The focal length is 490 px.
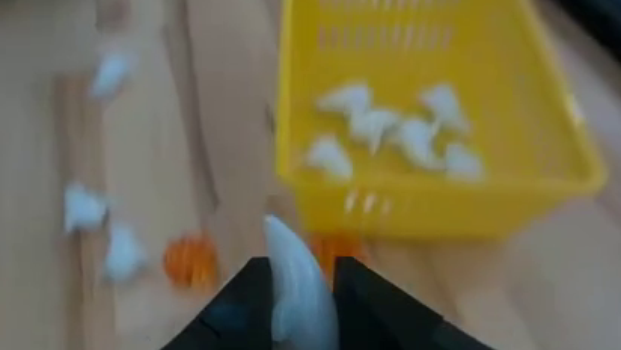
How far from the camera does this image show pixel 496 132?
249 mm

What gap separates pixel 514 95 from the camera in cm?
23.9

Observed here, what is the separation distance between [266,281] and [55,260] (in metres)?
0.161

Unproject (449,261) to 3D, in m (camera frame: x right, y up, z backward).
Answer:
(0.060, -0.038, -0.220)

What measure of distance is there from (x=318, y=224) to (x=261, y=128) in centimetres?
7.8

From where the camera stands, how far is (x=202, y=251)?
204 millimetres

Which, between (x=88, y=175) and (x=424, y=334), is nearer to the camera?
(x=424, y=334)

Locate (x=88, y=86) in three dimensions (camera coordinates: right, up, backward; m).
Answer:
(-0.133, 0.053, -0.281)

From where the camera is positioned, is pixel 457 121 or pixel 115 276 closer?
pixel 115 276

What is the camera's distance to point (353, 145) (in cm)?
25.4

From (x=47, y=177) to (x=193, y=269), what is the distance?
0.102 m

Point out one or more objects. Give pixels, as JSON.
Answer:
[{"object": "white ghost", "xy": [291, 281]}]

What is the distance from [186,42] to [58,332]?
0.633ft

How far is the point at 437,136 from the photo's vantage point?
10.07 inches

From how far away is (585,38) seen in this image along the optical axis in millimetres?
318

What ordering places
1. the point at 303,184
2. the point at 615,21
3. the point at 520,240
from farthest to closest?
the point at 615,21 > the point at 520,240 > the point at 303,184

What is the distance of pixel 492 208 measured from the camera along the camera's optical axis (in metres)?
0.191

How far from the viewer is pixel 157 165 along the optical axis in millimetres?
246
